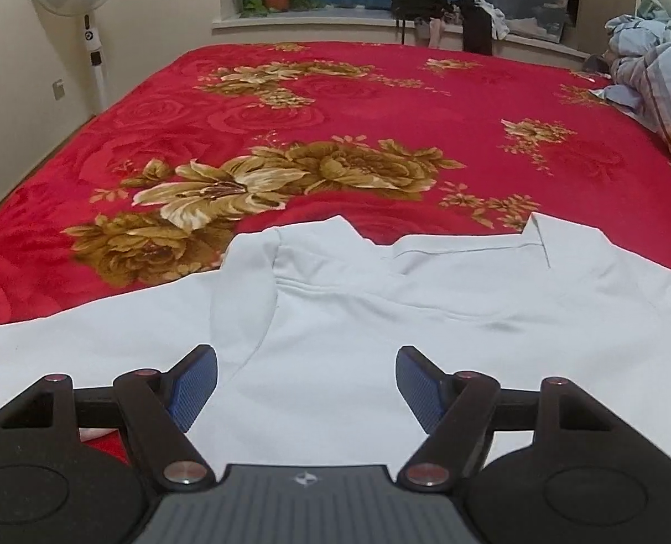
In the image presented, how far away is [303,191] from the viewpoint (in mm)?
495

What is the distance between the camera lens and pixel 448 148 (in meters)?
0.624

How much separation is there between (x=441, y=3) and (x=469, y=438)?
218.8 centimetres

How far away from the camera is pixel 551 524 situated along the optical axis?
46 millimetres

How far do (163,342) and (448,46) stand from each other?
6.530ft

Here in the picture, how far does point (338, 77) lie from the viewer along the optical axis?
3.071 ft

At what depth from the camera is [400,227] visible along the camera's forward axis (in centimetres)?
43.9

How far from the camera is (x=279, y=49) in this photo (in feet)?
4.001

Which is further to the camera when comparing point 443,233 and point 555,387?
point 443,233

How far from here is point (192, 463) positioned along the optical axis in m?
0.062

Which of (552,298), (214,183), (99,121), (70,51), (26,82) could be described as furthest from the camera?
(70,51)

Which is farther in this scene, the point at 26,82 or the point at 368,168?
the point at 26,82

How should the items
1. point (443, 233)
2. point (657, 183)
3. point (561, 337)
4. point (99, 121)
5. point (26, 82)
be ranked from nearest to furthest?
point (561, 337) → point (443, 233) → point (657, 183) → point (99, 121) → point (26, 82)

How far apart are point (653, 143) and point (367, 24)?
1.450 m

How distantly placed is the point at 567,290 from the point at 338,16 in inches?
76.74

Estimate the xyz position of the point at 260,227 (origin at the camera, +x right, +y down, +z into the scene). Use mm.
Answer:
(-79, -47, 430)

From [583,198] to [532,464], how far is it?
60.0 cm

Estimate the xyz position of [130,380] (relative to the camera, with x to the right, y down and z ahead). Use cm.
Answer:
(-5.0, 2.7, 9.0)

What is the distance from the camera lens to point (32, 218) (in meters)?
0.427

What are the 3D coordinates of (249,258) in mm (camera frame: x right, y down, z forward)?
(-72, -11, 337)

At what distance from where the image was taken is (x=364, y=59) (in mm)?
1128

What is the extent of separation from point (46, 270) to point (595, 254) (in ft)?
1.920

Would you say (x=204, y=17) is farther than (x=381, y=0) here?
No
